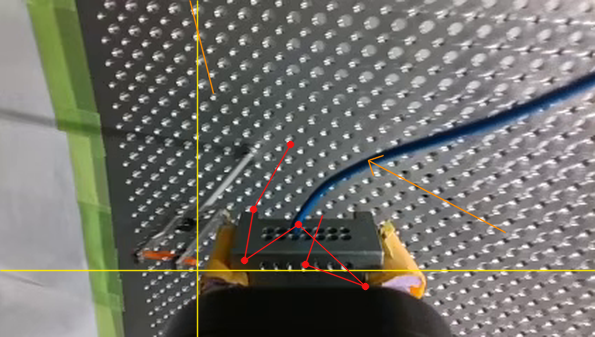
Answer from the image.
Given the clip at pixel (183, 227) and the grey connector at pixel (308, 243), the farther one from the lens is the clip.
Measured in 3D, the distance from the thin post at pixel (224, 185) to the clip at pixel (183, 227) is 2 inches.
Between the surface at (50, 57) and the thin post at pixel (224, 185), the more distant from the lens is the surface at (50, 57).
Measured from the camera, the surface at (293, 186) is 16 inches away.
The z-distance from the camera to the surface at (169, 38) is 14 inches.
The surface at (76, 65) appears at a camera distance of 16 inches.
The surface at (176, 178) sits 17 inches from the camera.
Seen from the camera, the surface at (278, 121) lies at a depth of 15 inches.
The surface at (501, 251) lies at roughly 15 inches from the camera.
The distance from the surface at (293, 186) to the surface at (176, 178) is 5 inches.
